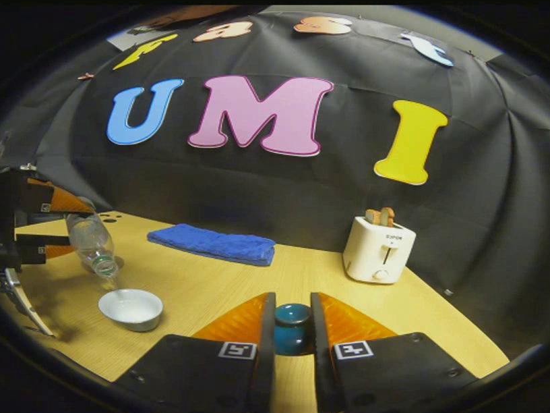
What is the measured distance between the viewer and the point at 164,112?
2.035ft

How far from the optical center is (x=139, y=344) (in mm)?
166

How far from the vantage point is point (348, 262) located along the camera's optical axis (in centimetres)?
51.3

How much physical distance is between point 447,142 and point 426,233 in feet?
1.166

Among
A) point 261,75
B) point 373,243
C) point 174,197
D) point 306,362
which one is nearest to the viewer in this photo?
point 306,362

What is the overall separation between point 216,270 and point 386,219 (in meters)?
0.426

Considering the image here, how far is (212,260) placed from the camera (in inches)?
19.70

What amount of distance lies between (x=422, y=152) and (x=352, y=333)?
667mm

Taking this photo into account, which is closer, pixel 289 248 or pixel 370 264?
pixel 370 264

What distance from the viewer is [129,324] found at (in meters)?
0.171

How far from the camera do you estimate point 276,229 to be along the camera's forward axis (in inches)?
26.89

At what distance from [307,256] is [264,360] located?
570 mm

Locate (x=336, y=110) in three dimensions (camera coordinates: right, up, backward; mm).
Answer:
(176, 327, -561)

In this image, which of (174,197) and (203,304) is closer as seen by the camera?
(203,304)

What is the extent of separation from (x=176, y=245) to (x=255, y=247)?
22.3 cm

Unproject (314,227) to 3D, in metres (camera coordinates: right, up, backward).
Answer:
(0.123, -0.075, -0.660)

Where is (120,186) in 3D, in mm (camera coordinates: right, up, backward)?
(-648, 103, -722)

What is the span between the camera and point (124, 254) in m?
0.422

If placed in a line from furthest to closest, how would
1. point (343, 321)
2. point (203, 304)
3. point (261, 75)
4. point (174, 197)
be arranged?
point (174, 197) > point (261, 75) > point (203, 304) > point (343, 321)

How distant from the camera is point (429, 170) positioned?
53.7 centimetres

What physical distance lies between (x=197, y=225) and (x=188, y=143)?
0.320 meters

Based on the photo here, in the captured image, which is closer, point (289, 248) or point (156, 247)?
point (156, 247)

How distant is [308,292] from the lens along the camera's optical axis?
0.391 metres
